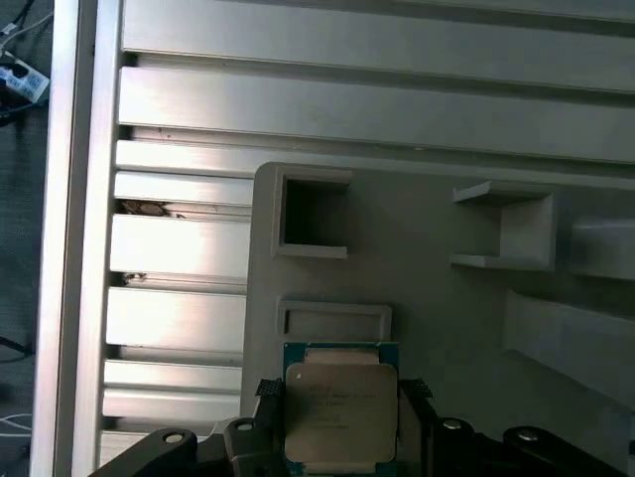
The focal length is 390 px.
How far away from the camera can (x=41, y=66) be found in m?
0.996

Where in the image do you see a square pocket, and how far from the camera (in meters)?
(313,213), 0.203 meters

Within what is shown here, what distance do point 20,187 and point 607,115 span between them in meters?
1.222

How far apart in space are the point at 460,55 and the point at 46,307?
0.861 feet

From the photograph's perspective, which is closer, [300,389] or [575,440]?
[300,389]

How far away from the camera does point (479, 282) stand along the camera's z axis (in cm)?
21.1

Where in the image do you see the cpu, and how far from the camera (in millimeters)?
(339, 409), 143 millimeters

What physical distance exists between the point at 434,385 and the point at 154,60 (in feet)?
0.760

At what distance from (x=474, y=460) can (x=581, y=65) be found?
0.729ft

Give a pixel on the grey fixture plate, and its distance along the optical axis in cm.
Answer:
(437, 309), 21.0 cm

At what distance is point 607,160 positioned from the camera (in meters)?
0.218

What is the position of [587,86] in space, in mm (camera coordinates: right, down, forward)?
(151, -87, 217)

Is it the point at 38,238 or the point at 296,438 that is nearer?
the point at 296,438

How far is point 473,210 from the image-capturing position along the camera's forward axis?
20.9 cm

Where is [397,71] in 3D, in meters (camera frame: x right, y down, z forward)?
(0.044, -0.094, 0.213)

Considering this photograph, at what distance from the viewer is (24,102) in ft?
3.191

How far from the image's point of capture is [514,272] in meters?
0.211

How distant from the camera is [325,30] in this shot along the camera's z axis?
21.1cm

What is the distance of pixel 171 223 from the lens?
21.0 centimetres

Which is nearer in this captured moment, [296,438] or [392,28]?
[296,438]
